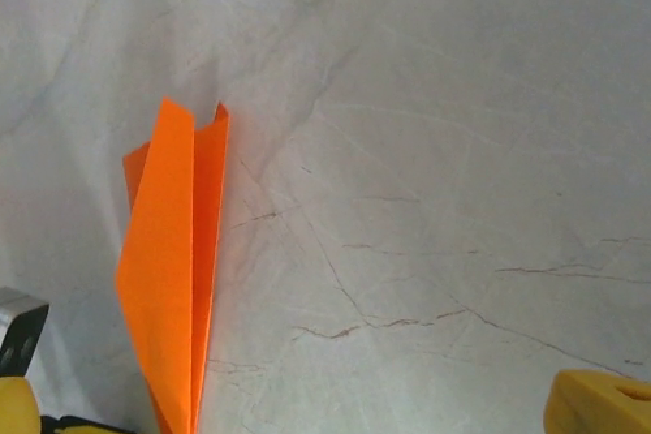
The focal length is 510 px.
how much to nudge the hand left or right for the orange paper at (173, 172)
A: left: 4.6 centimeters
B: right: 4.6 centimeters

A

How far does the TCP still need to travel forward to reach the level of the orange paper?
A: 18.5 centimeters
B: 12.5 centimeters

B

